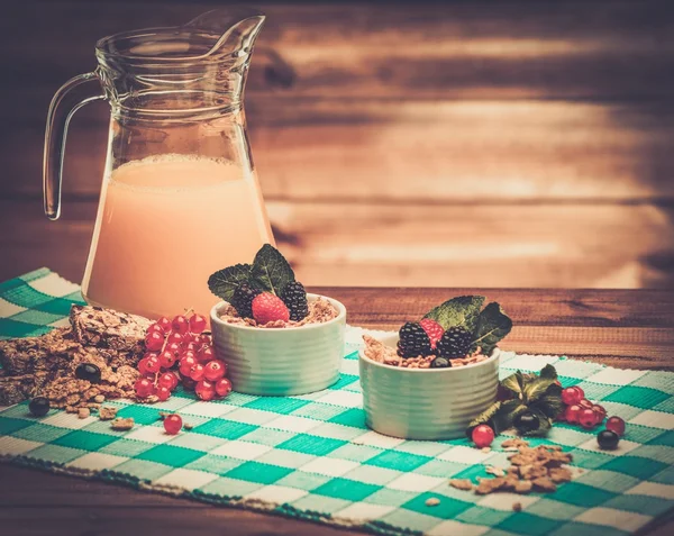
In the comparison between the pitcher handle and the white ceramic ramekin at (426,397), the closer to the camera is the white ceramic ramekin.
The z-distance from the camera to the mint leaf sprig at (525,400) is 47 inches.
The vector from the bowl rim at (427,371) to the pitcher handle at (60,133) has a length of 15 inches.
